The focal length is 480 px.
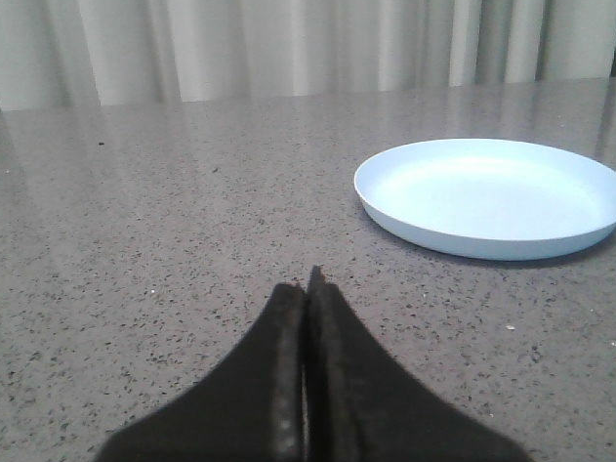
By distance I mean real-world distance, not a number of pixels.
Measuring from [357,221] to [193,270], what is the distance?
0.391 feet

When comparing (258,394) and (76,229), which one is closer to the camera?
(258,394)

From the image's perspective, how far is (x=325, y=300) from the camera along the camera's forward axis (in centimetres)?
10.8

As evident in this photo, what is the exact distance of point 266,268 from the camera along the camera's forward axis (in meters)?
0.292

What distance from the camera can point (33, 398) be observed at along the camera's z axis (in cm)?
21.1

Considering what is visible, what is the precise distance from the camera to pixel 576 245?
0.911 ft

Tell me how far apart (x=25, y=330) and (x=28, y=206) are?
18.5 centimetres

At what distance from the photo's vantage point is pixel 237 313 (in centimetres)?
25.5

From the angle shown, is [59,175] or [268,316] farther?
[59,175]

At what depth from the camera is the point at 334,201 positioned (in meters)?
0.374

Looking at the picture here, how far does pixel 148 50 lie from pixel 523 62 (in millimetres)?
562

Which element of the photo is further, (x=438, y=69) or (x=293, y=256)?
(x=438, y=69)

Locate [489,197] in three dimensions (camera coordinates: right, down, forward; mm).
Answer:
(137, -25, 363)

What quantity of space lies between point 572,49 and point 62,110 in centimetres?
77.1

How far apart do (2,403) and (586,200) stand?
370mm

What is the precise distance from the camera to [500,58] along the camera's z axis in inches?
28.51

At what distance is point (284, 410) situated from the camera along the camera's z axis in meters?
0.068

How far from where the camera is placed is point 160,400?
20.5cm

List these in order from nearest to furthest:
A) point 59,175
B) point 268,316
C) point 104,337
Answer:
point 268,316 → point 104,337 → point 59,175

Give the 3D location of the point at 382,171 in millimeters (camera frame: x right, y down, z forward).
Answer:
(62, -50, 396)

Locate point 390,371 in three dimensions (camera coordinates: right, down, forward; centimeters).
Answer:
(1.4, 2.3, 8.1)

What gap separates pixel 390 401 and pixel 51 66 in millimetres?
820

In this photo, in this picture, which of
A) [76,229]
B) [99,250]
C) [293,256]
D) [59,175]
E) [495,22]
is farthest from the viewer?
[495,22]
